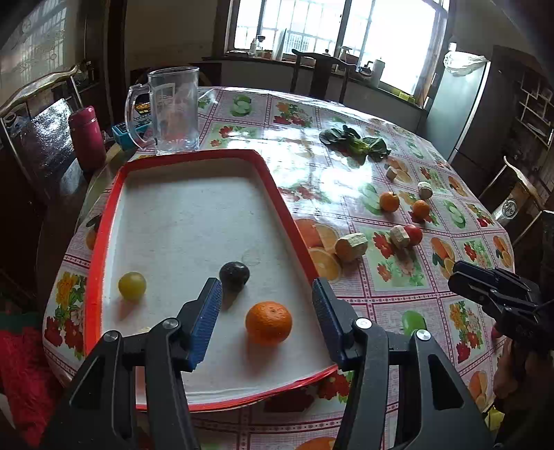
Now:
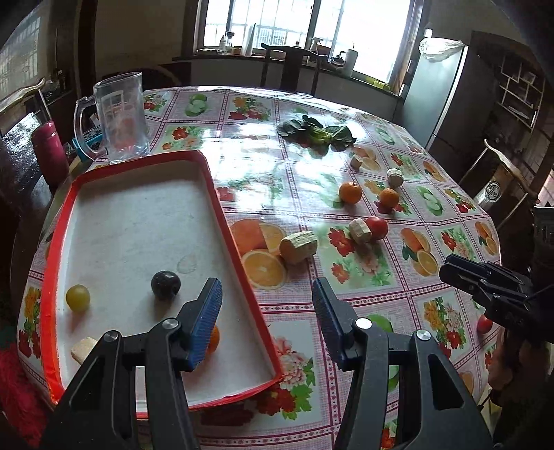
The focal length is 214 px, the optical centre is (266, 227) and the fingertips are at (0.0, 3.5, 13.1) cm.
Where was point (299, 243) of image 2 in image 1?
[354, 243]
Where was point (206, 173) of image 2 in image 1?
[264, 173]
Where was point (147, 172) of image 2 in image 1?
[198, 167]
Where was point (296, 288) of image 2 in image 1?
[349, 284]
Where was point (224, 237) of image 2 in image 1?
[288, 234]
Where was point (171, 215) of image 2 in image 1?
[229, 209]
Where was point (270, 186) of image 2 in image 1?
[320, 190]
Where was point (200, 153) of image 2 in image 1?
[257, 153]
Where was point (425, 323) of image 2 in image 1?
[451, 322]
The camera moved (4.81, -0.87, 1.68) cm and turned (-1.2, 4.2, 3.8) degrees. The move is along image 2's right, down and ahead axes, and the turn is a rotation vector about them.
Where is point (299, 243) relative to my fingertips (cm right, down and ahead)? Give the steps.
Match in image 1: (354, 243)
Lens distortion: too large to triangulate
Depth by eye ≈ 20.9 cm
Right of the camera = (x - centre x) · depth / focal length = (299 - 266) · 20.9 / 214 = 3.2 cm
Down from the camera = (y - centre y) · depth / focal length = (243 - 227) · 20.9 / 214 = 1.6 cm
Offset = (right, down, depth) - fingertips = (3.2, 1.6, 20.9) - (0.0, 3.5, 13.1) = (3.2, -1.9, 7.8) cm
Between the fingers? no
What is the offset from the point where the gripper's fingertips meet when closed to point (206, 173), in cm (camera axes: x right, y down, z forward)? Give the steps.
Match in image 1: (264, 173)
Lens distortion: too large to triangulate
Depth by eye ≈ 26.4 cm
Right of the camera ≈ -7.8 cm
Down from the camera ≈ -7.0 cm
Offset = (right, down, depth) - fingertips = (-7.8, -7.0, 26.4) - (0.0, 3.5, 13.1) = (-7.8, -10.5, 13.3) cm
Between the fingers? no
